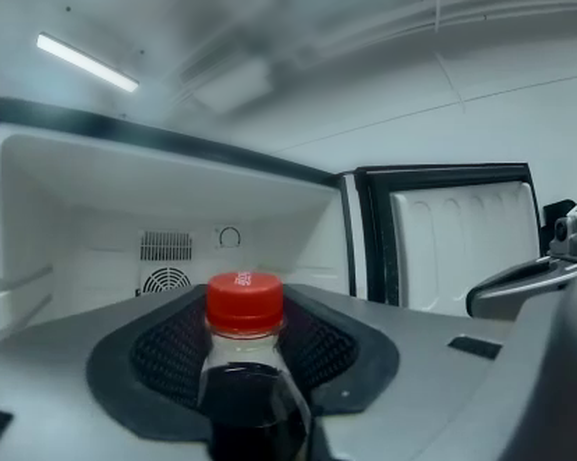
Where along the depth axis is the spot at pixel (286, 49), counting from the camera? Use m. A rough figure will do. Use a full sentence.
The depth of the spot at pixel (286, 49) is 1.6 meters.
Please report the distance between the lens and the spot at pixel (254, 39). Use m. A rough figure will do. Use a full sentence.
The depth of the spot at pixel (254, 39) is 1.7 meters.
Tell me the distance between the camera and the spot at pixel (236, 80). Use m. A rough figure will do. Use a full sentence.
From where the picture was taken, the spot at pixel (236, 80) is about 1.9 meters away.
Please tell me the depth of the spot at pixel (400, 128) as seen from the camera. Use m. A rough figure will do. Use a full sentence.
The distance from the camera to the spot at pixel (400, 128) is 1.8 meters.
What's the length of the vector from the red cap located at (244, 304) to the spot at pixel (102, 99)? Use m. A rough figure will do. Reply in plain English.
Straight-line distance, the red cap located at (244, 304) to the spot at pixel (102, 99): 4.0 meters.
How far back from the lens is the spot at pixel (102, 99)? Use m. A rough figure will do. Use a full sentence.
From the viewpoint of this photo, the spot at pixel (102, 99) is 2.1 meters away.
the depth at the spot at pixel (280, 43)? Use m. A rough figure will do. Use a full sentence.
The distance from the camera to the spot at pixel (280, 43) is 1.6 meters.
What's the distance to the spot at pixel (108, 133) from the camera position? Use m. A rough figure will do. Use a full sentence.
The distance from the camera to the spot at pixel (108, 133) is 0.1 meters.
